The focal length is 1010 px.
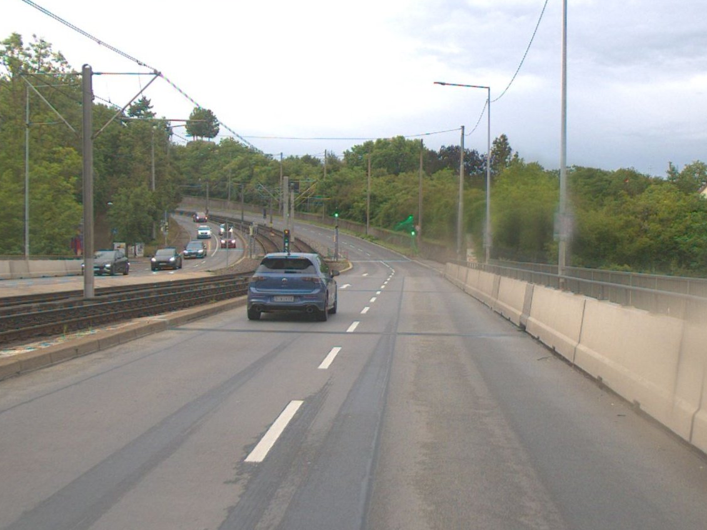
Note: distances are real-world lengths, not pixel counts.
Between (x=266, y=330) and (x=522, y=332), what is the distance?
518 centimetres

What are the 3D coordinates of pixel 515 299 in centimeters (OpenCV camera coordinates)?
(382, 76, 2355)

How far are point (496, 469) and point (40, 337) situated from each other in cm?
1282

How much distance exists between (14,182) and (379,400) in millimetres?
63291

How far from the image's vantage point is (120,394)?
35.9ft

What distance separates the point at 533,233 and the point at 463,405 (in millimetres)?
56014

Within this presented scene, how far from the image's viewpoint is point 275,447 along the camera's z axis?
815cm

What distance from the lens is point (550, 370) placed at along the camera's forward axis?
13.5 meters

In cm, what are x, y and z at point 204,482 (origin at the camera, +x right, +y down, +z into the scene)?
(-99, 138, 685)

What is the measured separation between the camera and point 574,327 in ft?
49.6

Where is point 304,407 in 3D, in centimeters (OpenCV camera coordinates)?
(-48, 137, 1021)

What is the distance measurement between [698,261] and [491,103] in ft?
73.6

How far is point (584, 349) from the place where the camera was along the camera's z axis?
13.8 metres

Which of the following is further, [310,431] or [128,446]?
[310,431]

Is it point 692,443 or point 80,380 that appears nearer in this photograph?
point 692,443

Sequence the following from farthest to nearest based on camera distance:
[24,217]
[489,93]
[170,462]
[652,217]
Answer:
[652,217], [24,217], [489,93], [170,462]

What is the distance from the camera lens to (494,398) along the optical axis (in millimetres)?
10967

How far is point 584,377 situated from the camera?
41.9 ft

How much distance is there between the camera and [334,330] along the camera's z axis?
20.4 metres

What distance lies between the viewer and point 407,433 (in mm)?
8786

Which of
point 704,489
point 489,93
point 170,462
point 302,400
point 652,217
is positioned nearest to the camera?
point 704,489

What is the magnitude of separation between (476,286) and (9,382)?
2634cm

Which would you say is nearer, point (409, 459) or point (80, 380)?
point (409, 459)
